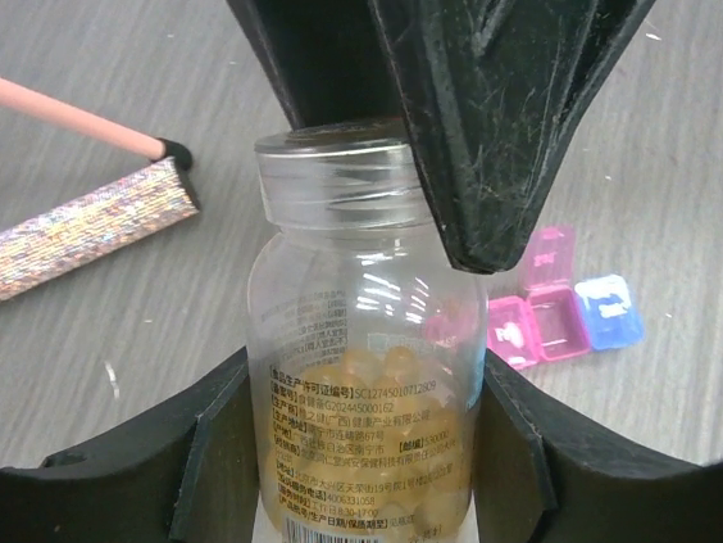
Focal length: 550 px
> Does the surface at (103, 190) appear deeper in the image than the surface at (453, 334)?
Yes
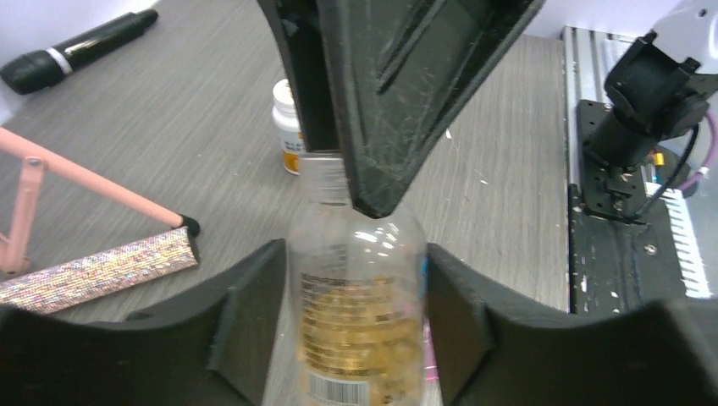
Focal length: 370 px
> Does the surface at (47, 167) appear deeper in the image than the surface at (434, 26)?
Yes
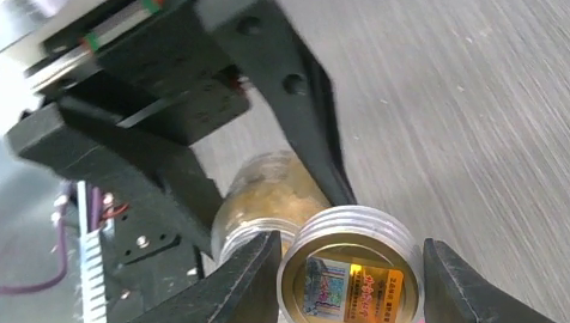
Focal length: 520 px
> Does the surface at (309, 42) appear deeper in the image than the surface at (450, 272)?
Yes
